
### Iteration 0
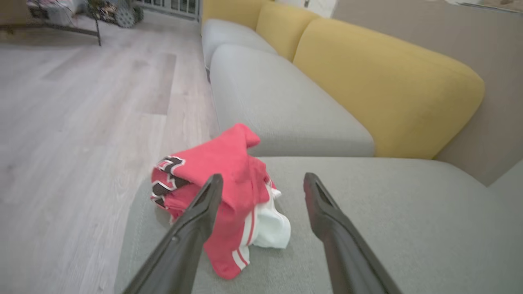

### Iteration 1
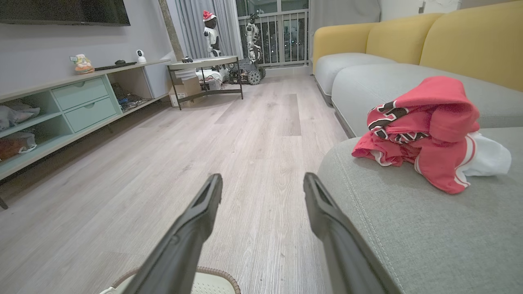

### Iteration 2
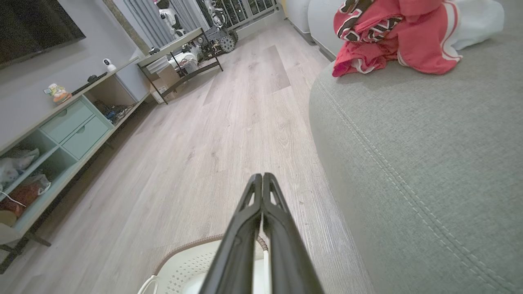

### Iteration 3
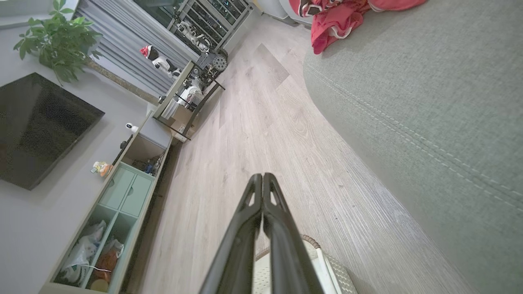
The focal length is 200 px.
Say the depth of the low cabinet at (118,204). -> 1502 mm
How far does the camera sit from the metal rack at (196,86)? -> 3319 mm
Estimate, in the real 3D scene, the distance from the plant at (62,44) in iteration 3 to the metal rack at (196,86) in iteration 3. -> 1838 mm
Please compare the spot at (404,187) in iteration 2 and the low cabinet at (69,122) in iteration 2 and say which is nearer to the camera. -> the spot at (404,187) in iteration 2
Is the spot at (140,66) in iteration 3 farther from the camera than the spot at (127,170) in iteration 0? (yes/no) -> yes
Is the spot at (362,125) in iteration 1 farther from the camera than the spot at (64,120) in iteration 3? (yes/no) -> no
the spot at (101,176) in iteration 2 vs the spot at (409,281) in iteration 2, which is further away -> the spot at (101,176) in iteration 2
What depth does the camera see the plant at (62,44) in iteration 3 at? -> 2677 mm
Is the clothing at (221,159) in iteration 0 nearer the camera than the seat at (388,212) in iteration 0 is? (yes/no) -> yes
